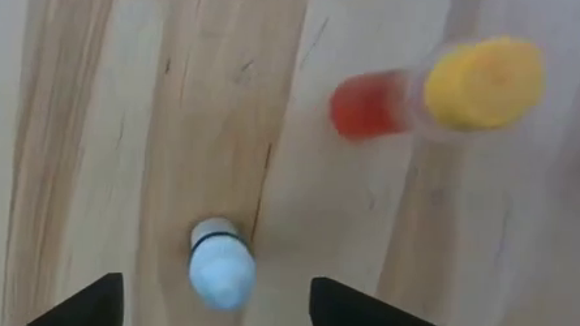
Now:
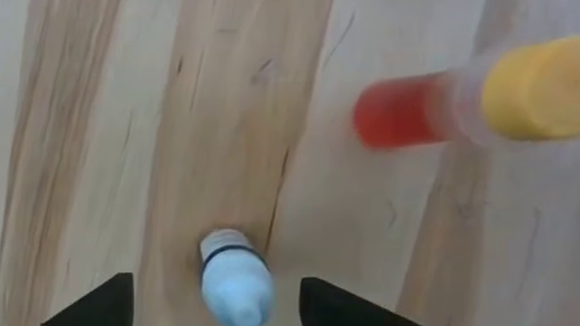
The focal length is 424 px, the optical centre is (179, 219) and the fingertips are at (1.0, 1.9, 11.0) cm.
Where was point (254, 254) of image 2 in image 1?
[238, 240]
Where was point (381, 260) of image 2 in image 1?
[361, 245]
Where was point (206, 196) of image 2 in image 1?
[195, 188]
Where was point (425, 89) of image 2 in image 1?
[387, 86]
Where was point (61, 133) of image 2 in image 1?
[60, 135]
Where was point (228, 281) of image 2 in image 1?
[212, 265]
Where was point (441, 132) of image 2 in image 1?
[402, 124]
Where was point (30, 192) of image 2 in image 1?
[33, 190]
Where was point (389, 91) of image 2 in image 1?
[359, 88]
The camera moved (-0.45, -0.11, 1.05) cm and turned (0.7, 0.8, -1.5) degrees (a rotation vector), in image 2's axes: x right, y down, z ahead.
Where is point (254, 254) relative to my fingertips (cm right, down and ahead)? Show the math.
In image 1: (238, 240)
Lens distortion: small
Without the rotation = (238, 240) rotated by (-0.7, -0.8, 1.5) degrees = (231, 247)
Parallax in x = 231 - 254 = -23 px
Pixels from centre = 231 - 179 = 52 px
Depth = (focal length × move right - pixels from centre × move ahead) / parallax = (424 × (-0.45) - 52 × 1.05) / (-23) = (-190.8 - 54.6) / (-23) = -245.4 / (-23) = 10.7 cm
Right of the camera = (x - centre x) × depth / focal length = (254 - 179) × 10.7 / 424 = 1.9 cm
Down from the camera = (y - centre y) × depth / focal length = (254 - 219) × 10.7 / 424 = 0.9 cm
From the fingertips = (right, down, depth) - fingertips = (1.9, 0.9, 10.7) - (1.0, 1.9, 11.0) = (0.9, -1.0, -0.3) cm
Between the fingers? maybe
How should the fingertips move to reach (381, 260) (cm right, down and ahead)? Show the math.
In image 1: (361, 245)
Lens distortion: small
Without the rotation = (361, 245) rotated by (-0.7, -0.8, 1.5) degrees = (353, 255)
Parallax in x = 353 - 381 = -28 px
Pixels from centre = 353 - 179 = 174 px
Depth = (focal length × move right - pixels from centre × move ahead) / parallax = (424 × (-0.45) - 174 × 1.05) / (-28) = (-190.8 - 182.7) / (-28) = -373.5 / (-28) = 13.3 cm
Right of the camera = (x - centre x) × depth / focal length = (381 - 179) × 13.3 / 424 = 6.3 cm
Down from the camera = (y - centre y) × depth / focal length = (260 - 219) × 13.3 / 424 = 1.3 cm
From the fingertips = (right, down, depth) - fingertips = (6.3, 1.3, 13.3) - (1.0, 1.9, 11.0) = (5.3, -0.6, 2.3) cm
Between the fingers? no
